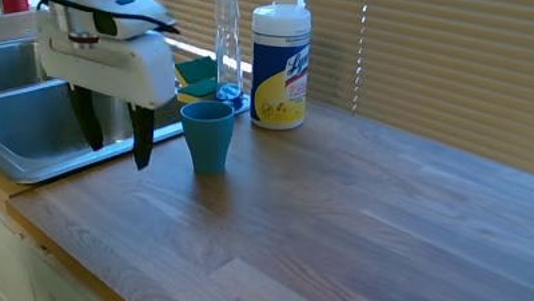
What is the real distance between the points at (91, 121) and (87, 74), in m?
0.081
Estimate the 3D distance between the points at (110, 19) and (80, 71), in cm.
11.5
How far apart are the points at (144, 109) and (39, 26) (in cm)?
16.6
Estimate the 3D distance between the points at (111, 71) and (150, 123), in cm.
7.6
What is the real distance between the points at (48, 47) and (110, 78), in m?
0.105
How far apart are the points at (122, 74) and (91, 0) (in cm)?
8.0
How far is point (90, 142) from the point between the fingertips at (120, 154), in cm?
4.6
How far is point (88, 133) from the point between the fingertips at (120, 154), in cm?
5.0
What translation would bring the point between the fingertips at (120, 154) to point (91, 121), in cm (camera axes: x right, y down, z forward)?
-3.7, -4.3, -0.6
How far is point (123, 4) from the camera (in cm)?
53.7
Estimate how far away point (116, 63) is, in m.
0.577
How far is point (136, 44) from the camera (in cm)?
53.5
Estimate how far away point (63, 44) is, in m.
0.617
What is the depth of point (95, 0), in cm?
53.3
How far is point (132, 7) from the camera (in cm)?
53.9
